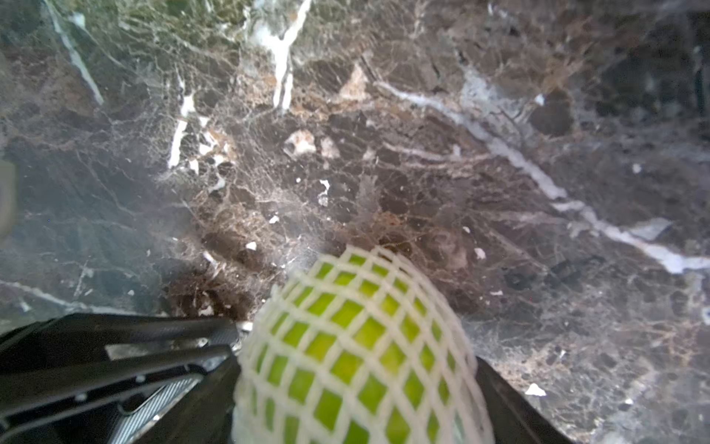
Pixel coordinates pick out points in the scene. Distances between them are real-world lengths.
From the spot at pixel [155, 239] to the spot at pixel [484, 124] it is 7.4 in.
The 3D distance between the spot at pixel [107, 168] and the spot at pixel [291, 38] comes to 5.2 in.
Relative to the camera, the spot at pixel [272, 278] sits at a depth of 5.5 in.
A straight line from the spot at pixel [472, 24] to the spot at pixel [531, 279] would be 4.2 in long.
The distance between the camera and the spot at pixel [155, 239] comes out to 5.9 in.
